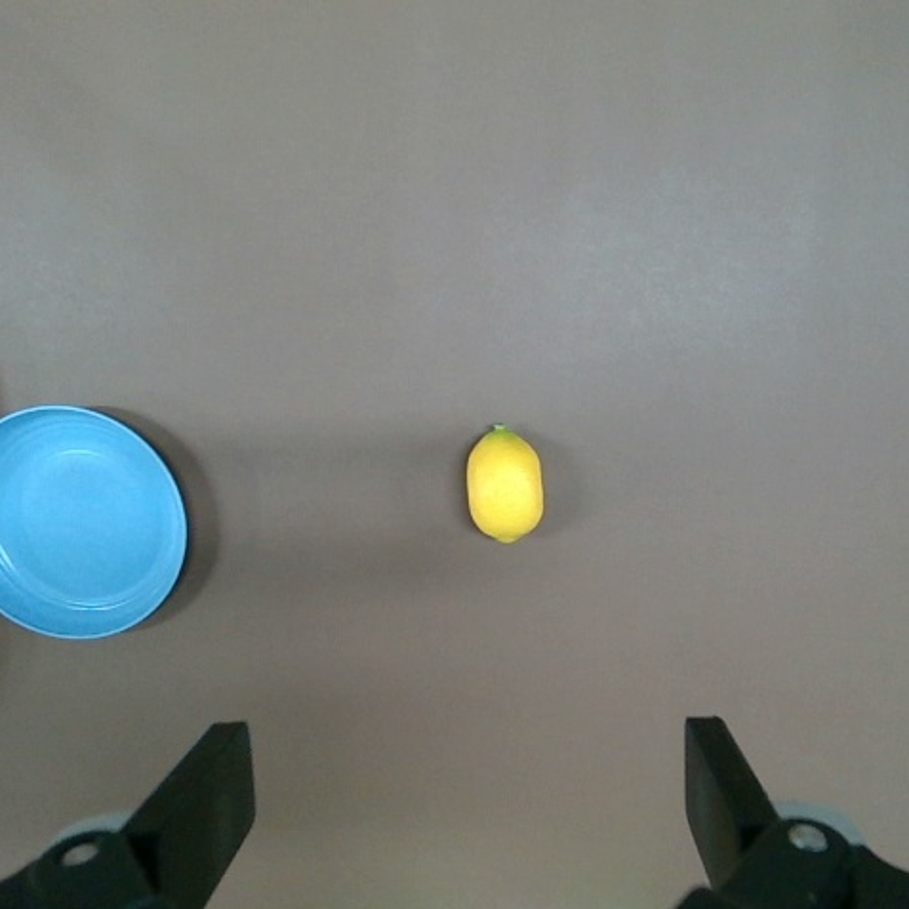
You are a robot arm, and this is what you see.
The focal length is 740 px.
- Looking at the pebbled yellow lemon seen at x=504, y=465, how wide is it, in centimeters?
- About 5.7 cm.
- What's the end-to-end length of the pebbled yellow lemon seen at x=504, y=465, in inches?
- About 3.6 in.
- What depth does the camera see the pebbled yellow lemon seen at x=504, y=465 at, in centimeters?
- Somewhere near 55.8 cm.
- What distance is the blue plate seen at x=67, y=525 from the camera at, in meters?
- I'd say 0.617 m.
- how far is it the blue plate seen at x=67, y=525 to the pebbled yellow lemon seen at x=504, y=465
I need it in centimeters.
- About 37.7 cm apart.
